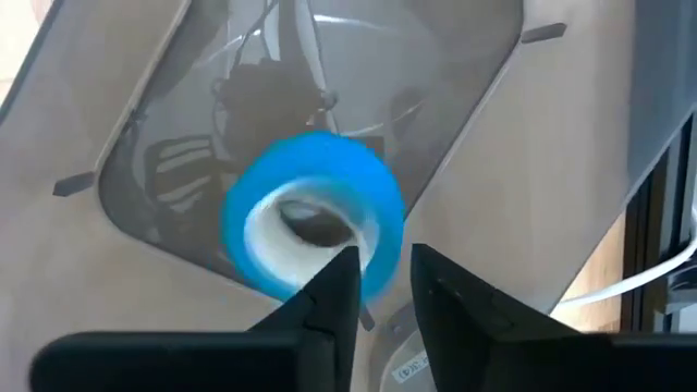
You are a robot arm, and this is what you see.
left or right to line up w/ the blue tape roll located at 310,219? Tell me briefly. My answer: left.
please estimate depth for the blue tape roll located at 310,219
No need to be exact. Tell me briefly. Around 0.15 m.
